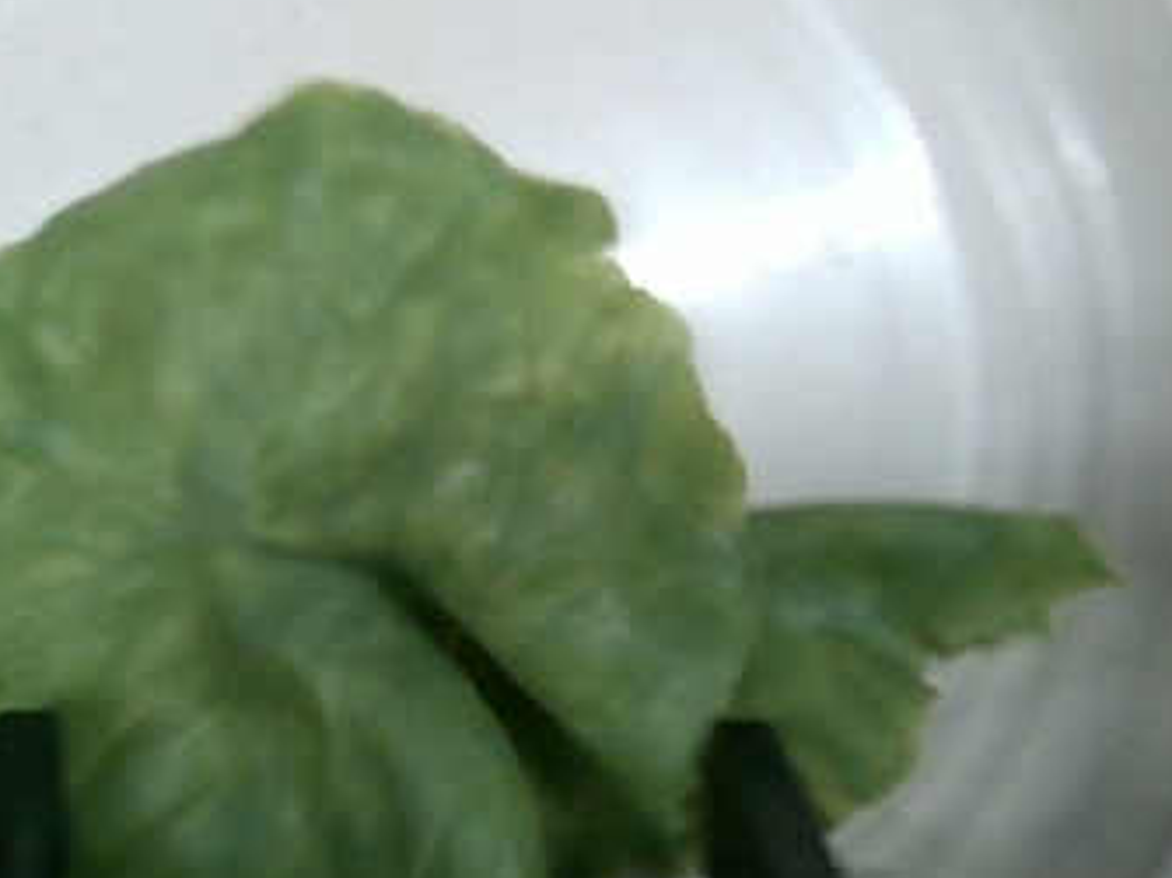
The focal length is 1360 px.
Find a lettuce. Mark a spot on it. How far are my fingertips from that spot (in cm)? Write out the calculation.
Where the fingertips would meet: pixel (387, 807), depth: about 16.4 cm
Lettuce: pixel (309, 470), depth: about 15.1 cm
Ahead = object depth - fingertip depth = 15.1 - 16.4 = -1.3 cm
Right of the fingertips: about -0.8 cm
Down from the fingertips: about -4.3 cm
Total distance = sqrt(ahead^2 + right^2 + down^2) = sqrt((-1.3)^2 + (-0.8)^2 + (-4.3)^2) = 4.6 cm
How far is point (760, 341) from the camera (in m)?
0.17
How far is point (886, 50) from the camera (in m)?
0.19
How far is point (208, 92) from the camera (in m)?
0.17
